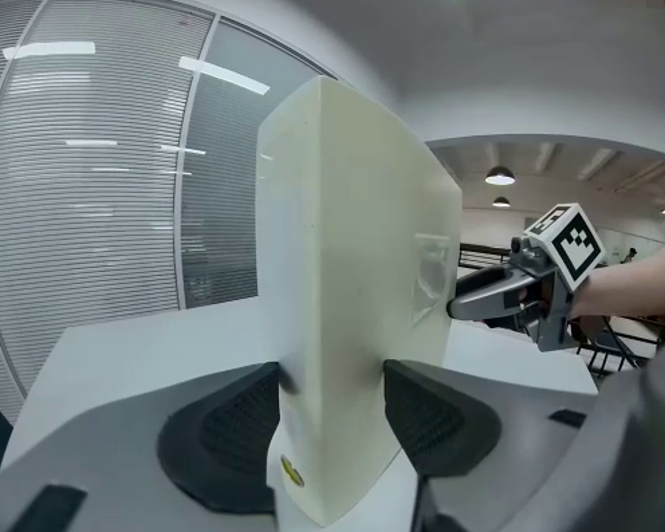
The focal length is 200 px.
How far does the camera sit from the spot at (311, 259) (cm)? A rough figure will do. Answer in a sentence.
In this image, the depth of the spot at (311, 259) is roughly 7 cm.
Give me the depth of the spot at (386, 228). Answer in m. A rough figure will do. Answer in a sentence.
The range from the camera to the spot at (386, 228) is 0.10 m.
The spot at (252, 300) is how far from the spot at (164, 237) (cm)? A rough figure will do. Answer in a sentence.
The segment joining the spot at (164, 237) and the spot at (252, 300) has a length of 61 cm.
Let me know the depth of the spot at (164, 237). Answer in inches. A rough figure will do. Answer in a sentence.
The estimated depth of the spot at (164, 237) from the camera is 32 in.
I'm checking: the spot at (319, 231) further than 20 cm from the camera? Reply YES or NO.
NO
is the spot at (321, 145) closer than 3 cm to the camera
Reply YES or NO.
NO
